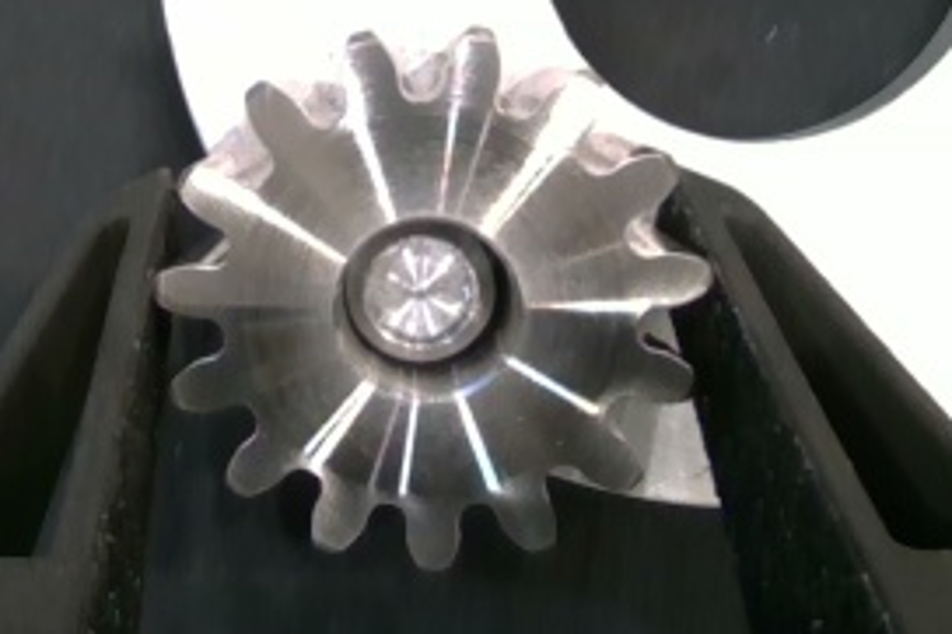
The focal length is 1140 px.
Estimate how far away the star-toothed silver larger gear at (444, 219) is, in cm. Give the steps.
Actual size ~ 4.4 cm
Opposite edges: (391, 507), (480, 32)
Size in the image = sqrt((480 - 391)**2 + (507 - 32)**2) = 483 px
Depth = focal length * actual size / size in the image = 1140 * 4.4 / 483 = 10.4 cm
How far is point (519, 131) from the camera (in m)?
0.099
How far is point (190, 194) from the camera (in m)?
0.102
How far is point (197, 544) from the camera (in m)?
0.152
